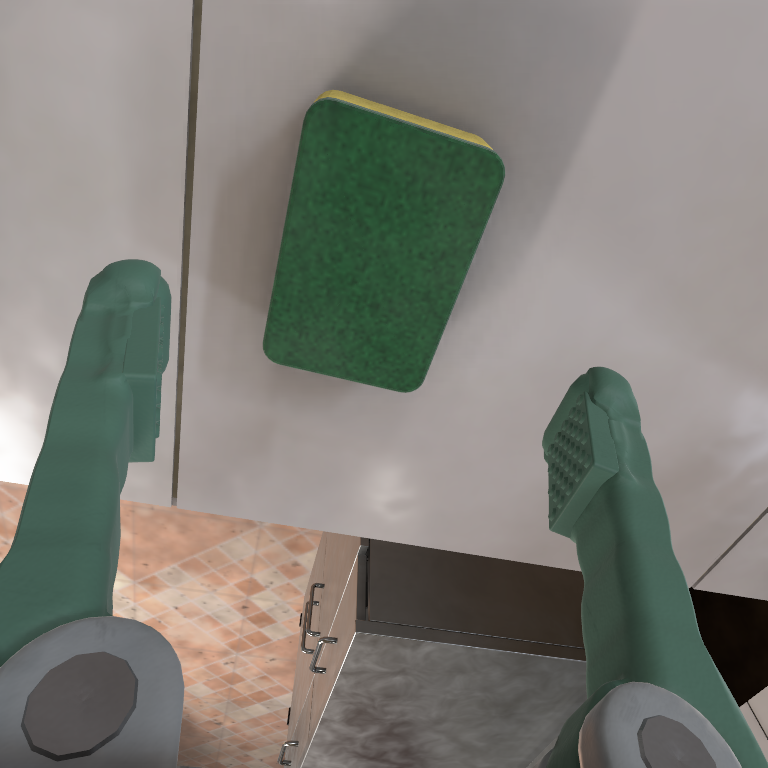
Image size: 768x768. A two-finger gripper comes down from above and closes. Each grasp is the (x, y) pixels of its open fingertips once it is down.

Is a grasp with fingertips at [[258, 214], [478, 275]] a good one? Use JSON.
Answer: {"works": true}

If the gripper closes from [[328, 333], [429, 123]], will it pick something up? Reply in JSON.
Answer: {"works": false, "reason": "too_narrow"}

